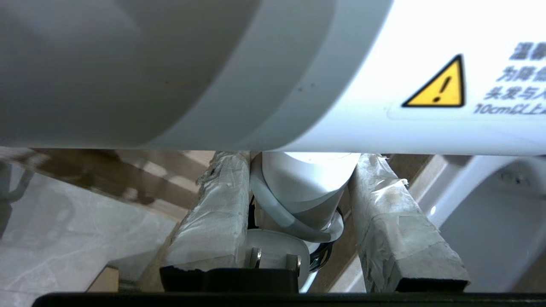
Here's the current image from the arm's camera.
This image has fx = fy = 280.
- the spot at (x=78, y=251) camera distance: 0.883 metres
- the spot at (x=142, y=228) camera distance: 0.954 metres
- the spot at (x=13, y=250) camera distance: 0.801 metres
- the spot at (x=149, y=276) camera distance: 0.993 metres
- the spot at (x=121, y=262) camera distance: 0.959 metres
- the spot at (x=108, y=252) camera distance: 0.929 metres
